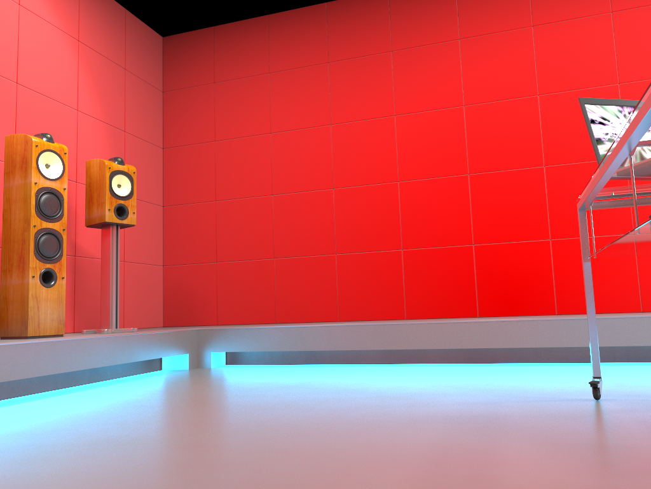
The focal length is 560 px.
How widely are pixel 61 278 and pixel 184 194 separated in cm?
190

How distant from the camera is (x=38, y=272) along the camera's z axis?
2777 mm

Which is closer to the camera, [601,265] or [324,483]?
[324,483]

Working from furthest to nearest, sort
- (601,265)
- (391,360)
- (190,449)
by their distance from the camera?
(601,265), (391,360), (190,449)

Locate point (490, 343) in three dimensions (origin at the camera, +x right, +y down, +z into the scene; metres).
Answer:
(0.89, 0.54, 3.06)

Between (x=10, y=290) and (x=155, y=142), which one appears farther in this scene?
(x=155, y=142)

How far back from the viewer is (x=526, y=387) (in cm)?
225

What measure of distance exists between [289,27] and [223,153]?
1.14 m

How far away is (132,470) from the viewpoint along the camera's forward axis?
124cm

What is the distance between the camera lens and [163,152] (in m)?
4.79

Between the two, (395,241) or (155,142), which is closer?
(395,241)

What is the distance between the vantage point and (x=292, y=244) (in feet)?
14.2

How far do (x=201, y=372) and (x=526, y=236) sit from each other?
7.52ft

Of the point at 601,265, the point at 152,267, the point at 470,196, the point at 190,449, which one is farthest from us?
the point at 152,267

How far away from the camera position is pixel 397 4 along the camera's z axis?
4.27 metres

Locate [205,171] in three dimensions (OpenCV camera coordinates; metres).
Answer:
(-0.99, -0.60, 4.64)

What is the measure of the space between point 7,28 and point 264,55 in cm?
188

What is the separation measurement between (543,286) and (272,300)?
76.9 inches

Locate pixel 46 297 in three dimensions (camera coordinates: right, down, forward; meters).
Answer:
(-1.39, 0.26, 2.80)

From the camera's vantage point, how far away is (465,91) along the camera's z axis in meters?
4.04

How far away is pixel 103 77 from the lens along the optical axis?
4125 millimetres

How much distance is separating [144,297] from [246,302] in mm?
796

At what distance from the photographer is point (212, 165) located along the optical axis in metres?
4.63
